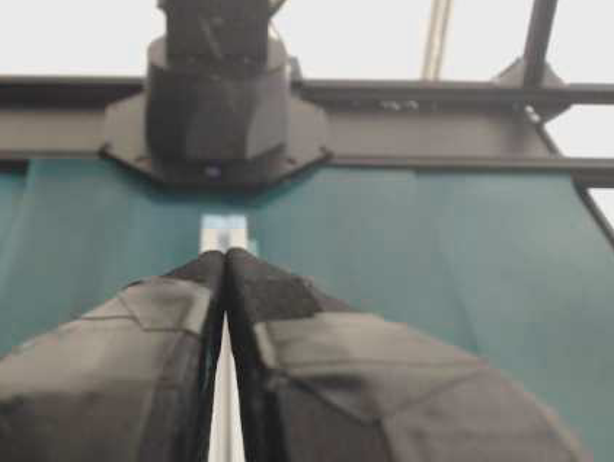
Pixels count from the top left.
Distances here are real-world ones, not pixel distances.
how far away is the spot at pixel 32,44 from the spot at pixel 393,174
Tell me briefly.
Approximately 40.4 in.
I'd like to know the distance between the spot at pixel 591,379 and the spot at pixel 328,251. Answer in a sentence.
The distance is about 7.3 in.
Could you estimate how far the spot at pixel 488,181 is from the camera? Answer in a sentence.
It's 29.3 in away.
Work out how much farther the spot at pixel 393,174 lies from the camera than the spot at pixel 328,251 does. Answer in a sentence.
It's 4.2 in deeper.
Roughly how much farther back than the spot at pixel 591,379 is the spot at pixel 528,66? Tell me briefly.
16.4 in, approximately.
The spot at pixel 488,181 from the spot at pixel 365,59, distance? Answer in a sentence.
I'd say 37.3 in.
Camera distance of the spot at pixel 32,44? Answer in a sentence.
The camera is 61.4 in from the spot at pixel 32,44.
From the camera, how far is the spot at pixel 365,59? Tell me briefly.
Looks like 65.1 in.
